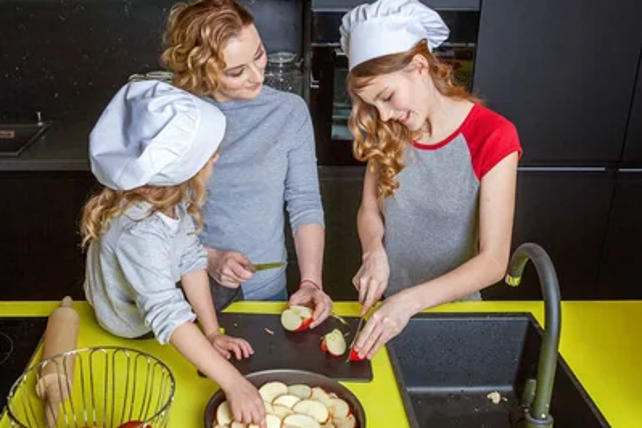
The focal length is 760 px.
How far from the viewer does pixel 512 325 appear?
1500 millimetres

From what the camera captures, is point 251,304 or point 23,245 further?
point 23,245

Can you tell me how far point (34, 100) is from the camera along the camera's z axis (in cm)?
293

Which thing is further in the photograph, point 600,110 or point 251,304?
point 600,110

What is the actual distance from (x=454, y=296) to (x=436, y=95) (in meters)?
0.46

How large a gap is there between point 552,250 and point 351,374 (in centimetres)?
169

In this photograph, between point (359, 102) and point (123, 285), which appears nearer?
point (123, 285)

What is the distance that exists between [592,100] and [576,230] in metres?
0.48

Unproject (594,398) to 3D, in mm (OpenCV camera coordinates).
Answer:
(464, 313, 1300)

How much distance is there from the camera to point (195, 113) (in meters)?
1.20

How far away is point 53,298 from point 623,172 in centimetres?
211

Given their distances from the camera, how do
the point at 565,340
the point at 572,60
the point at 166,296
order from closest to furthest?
the point at 166,296 → the point at 565,340 → the point at 572,60

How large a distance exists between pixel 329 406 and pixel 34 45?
2.22 metres

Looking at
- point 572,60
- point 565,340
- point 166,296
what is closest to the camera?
point 166,296

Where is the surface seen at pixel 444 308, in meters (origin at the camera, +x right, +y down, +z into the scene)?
(0.25, 0.19, 1.54)

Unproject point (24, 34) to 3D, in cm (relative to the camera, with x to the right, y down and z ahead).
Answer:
(-112, -68, 285)

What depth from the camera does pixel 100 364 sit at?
1332 millimetres

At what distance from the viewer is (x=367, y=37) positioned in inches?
58.5

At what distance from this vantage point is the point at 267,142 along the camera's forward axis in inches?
68.2

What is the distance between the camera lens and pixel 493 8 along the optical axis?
100.0 inches

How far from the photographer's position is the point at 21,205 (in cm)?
259

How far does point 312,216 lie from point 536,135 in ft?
4.02

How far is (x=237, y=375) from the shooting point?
1.18m
